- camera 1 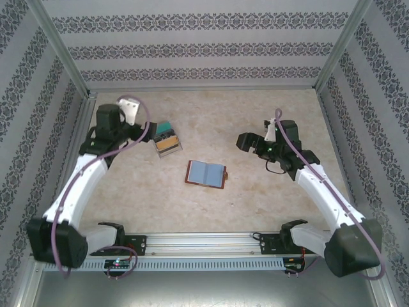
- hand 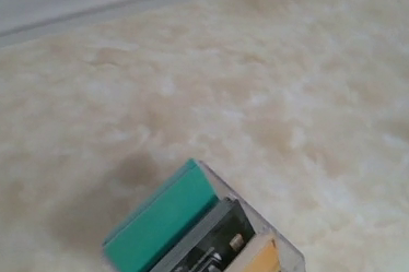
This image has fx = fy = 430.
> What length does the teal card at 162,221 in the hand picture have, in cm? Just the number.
9.0
